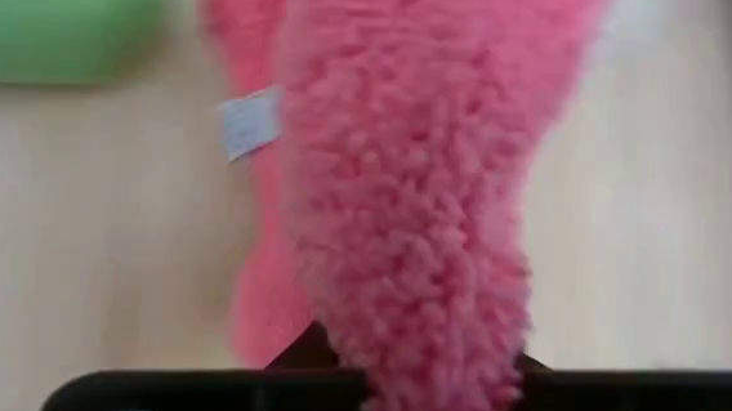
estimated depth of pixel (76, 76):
15.8 cm
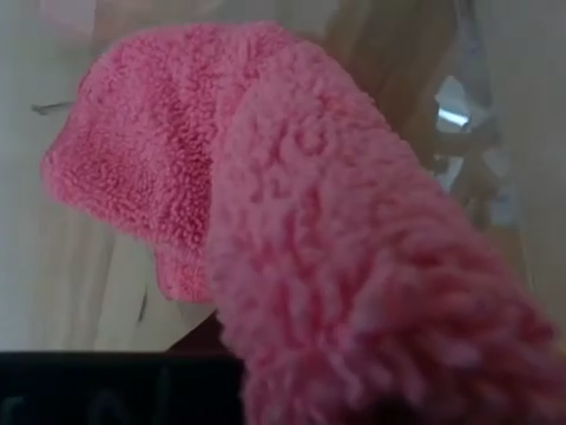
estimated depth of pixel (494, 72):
11.5 cm
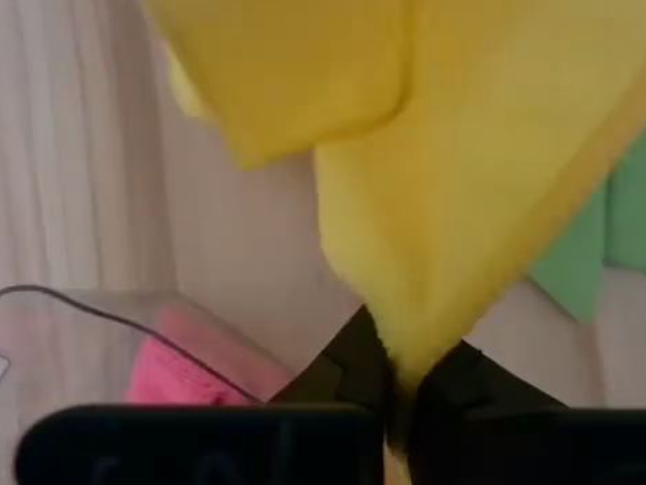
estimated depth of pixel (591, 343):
24.8 cm
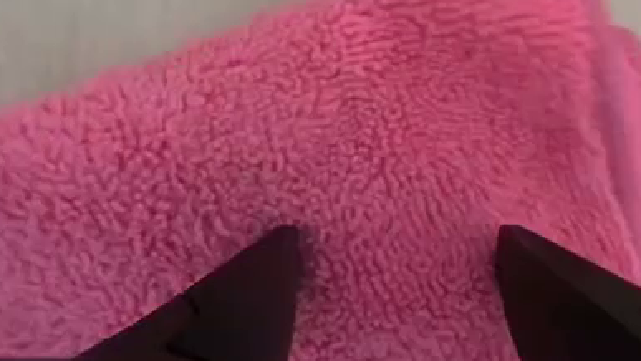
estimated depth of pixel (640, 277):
11.9 cm
